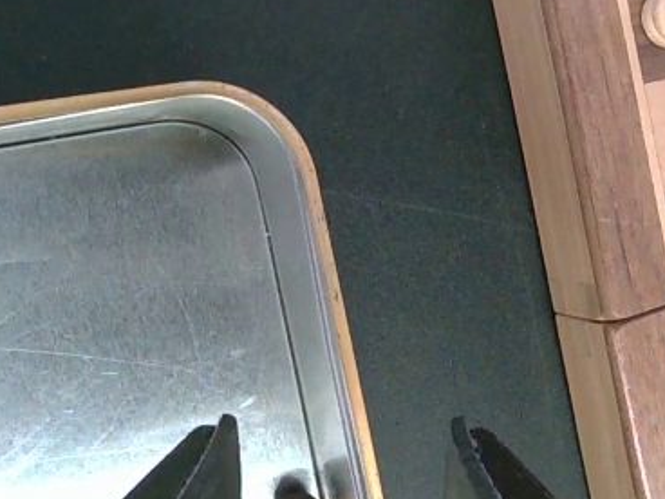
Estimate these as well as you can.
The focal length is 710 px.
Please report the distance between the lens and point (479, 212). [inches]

approximately 7.8 in

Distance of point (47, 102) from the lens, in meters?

approximately 0.112 m

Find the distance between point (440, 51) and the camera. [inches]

approximately 7.6 in

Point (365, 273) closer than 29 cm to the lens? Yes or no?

yes

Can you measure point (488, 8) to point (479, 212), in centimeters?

approximately 5.7 cm

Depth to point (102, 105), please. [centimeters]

approximately 11.5 cm

